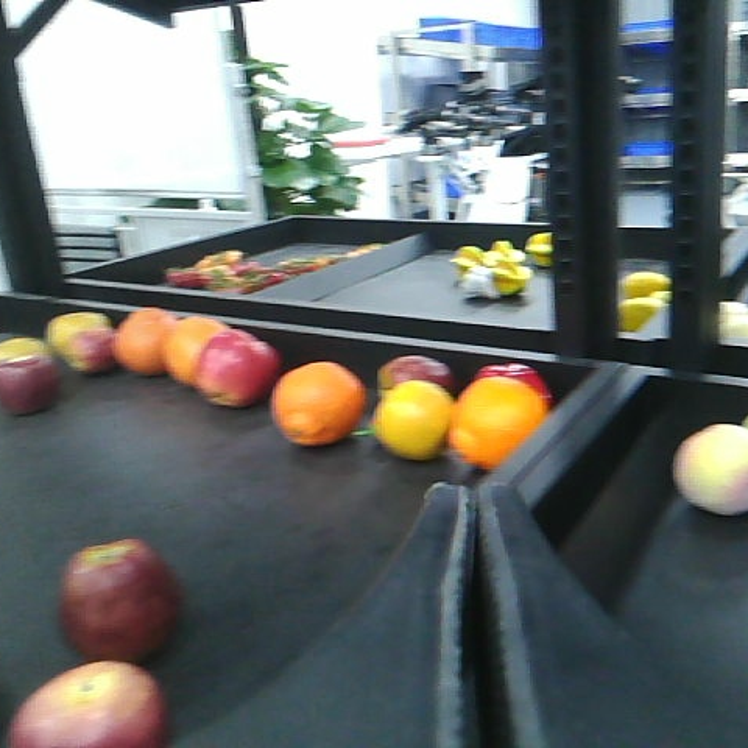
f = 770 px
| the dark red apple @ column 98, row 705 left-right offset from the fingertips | left: 19.0cm |
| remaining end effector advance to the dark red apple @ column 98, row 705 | 21.0cm |
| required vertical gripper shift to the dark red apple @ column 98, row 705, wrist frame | down: 24.5cm |
